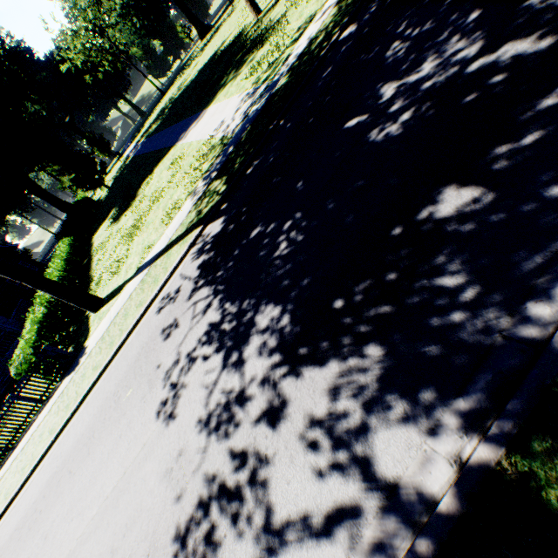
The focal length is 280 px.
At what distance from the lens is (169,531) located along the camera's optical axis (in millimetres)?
4434

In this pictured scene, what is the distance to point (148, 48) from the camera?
74.1 m

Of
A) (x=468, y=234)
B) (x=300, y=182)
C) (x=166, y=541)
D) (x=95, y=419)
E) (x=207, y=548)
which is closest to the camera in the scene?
(x=468, y=234)

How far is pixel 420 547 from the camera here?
2428 mm

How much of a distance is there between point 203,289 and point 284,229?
283cm

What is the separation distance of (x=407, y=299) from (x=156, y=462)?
552 cm

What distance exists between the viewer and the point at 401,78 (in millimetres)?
6043

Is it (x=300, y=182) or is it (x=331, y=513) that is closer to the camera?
(x=331, y=513)

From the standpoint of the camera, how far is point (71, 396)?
10.0m

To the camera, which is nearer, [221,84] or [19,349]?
[19,349]

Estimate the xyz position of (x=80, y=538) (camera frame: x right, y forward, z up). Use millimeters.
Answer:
(-4171, 5867, -5455)

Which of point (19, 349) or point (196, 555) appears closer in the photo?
point (196, 555)

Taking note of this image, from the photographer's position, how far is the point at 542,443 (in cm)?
225

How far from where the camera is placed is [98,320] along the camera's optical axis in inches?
498

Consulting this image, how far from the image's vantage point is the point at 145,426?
6.25 m

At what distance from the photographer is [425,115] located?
16.5 feet

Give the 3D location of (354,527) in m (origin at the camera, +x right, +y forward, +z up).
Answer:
(0.78, 2.90, -2.59)

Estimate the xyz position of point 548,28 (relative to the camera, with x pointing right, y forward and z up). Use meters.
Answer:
(4.04, 4.18, 3.76)

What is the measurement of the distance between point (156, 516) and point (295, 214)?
6.23 m

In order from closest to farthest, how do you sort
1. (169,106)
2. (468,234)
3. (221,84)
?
(468,234)
(221,84)
(169,106)

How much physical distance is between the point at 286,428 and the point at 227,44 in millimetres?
37275

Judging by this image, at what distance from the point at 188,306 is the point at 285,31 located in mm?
16140

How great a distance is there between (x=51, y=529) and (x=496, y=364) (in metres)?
10.2
